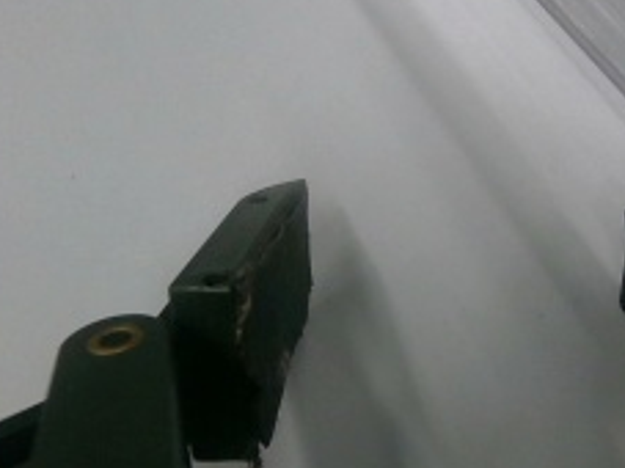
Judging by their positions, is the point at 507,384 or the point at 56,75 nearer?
the point at 507,384

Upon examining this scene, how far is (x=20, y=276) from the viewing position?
0.415 ft

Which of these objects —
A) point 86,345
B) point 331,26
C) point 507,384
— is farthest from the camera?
point 331,26

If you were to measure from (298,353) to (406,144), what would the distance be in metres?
0.049

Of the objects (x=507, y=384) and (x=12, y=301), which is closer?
(x=507, y=384)

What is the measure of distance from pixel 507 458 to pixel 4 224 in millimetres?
108

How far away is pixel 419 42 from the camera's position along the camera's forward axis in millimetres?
139

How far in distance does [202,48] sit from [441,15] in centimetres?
5.9

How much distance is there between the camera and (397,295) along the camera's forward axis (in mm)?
111

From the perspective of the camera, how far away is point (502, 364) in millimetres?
102

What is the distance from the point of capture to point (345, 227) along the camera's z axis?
12.0 cm

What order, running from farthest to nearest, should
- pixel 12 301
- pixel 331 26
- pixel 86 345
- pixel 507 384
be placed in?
pixel 331 26 → pixel 12 301 → pixel 507 384 → pixel 86 345

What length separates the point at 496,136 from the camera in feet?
0.406

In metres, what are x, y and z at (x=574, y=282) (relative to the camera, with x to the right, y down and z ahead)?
(0.049, 0.009, 0.106)

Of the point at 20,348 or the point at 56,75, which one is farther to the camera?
the point at 56,75

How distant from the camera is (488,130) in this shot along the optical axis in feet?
0.409

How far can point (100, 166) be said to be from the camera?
0.447 feet

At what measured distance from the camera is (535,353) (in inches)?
4.01

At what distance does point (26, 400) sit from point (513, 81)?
0.115m

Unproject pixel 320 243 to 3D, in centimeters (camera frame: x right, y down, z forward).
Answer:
(0.2, 0.2, 11.9)

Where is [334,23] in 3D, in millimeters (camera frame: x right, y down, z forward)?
(6, -52, 146)

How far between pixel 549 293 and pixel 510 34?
6.7 centimetres

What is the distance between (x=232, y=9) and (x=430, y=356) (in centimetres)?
10.1
